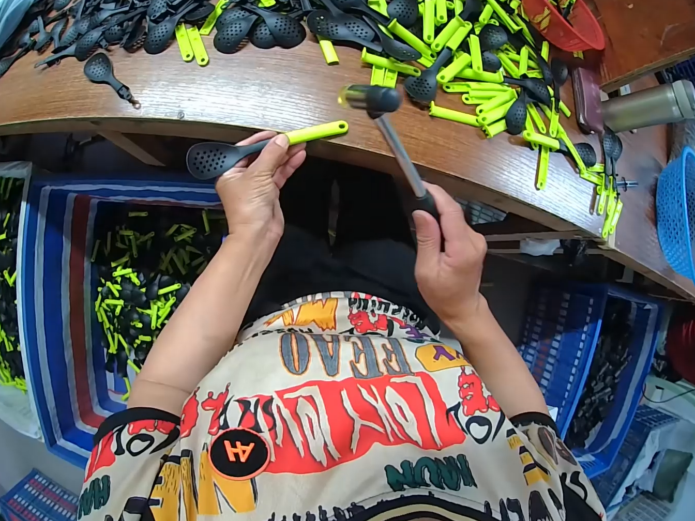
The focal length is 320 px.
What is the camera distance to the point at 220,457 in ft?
0.518

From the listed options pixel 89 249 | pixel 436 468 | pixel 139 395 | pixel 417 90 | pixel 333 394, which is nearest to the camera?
pixel 436 468

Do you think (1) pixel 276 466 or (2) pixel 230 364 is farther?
(2) pixel 230 364

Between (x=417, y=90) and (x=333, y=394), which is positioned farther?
(x=417, y=90)

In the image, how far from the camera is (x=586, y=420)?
1090 mm

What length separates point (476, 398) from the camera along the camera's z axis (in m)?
0.237

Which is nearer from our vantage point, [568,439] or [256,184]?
[256,184]

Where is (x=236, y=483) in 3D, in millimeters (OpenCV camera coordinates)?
(-64, 132, 145)

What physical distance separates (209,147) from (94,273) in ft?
3.092

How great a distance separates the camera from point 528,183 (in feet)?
1.258

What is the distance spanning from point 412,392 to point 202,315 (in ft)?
0.689

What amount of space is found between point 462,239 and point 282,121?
0.232m

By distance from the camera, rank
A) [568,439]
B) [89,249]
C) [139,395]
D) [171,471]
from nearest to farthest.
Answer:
1. [171,471]
2. [139,395]
3. [89,249]
4. [568,439]

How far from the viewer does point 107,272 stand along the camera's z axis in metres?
0.848

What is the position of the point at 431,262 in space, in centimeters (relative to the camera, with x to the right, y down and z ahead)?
(7.5, 0.2, 28.0)

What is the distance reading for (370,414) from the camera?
0.214 metres

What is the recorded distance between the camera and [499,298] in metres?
1.190

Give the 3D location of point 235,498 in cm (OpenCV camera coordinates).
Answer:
(-6.2, 13.7, 13.7)

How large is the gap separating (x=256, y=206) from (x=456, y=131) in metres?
0.261

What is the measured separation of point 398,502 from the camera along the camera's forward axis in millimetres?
142

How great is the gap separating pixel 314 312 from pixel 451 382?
0.169m

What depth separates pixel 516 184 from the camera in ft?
1.242

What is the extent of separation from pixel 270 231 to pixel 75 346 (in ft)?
3.235
